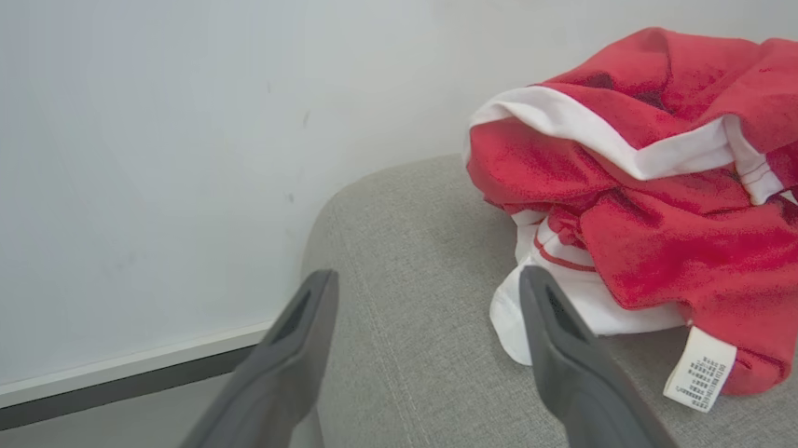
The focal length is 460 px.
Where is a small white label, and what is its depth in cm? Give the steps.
Pixel: (697, 370)
Edge pixels: (685, 404), (716, 339)
Size in pixels = √((716 − 685)² + (404 − 339)²) = 72 px
Real size ≈ 2.7 cm
Distance = focal length × real size ÷ size in pixels = 460 × 2.7 ÷ 72 = 17.2 cm
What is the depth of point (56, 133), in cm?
38.7
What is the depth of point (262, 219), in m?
0.507
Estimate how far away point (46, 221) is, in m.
0.422
